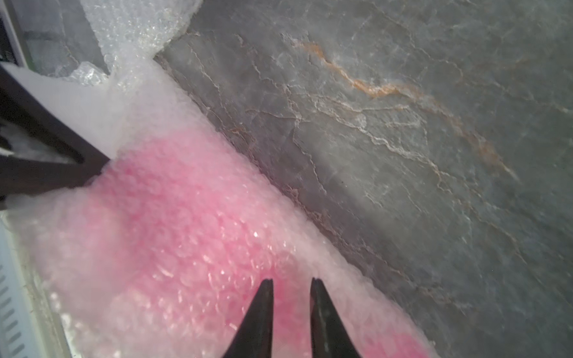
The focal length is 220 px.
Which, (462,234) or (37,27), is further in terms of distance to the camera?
(37,27)

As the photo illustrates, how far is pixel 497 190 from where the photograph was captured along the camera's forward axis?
0.138 m

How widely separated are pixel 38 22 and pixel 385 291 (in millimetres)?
429

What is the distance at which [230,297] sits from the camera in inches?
3.89

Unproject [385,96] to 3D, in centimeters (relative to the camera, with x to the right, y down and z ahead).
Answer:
(7.3, -5.7, 15.6)

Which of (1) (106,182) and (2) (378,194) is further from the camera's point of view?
(2) (378,194)

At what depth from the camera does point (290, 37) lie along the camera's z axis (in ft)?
0.574

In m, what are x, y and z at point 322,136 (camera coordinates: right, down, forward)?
(0.028, -0.031, 0.164)

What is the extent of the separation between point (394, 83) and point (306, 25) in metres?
0.083

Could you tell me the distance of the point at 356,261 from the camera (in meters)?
0.153

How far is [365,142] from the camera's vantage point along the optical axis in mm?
157

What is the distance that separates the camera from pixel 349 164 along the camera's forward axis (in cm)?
15.8

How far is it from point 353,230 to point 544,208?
0.375 feet

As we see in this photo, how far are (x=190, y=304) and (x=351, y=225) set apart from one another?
0.108 m

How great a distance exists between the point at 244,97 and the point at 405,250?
0.161 meters

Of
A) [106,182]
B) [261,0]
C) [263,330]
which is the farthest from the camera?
[261,0]

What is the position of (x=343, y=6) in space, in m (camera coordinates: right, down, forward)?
(0.045, -0.128, 0.167)

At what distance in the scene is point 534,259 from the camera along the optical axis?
5.18 inches

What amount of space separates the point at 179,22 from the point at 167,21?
0.014 meters

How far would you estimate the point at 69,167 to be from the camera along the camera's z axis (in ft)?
0.313

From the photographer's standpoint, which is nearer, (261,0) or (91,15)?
(261,0)

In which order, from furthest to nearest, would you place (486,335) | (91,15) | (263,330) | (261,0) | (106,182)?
(91,15), (261,0), (486,335), (106,182), (263,330)

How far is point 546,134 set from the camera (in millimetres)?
134
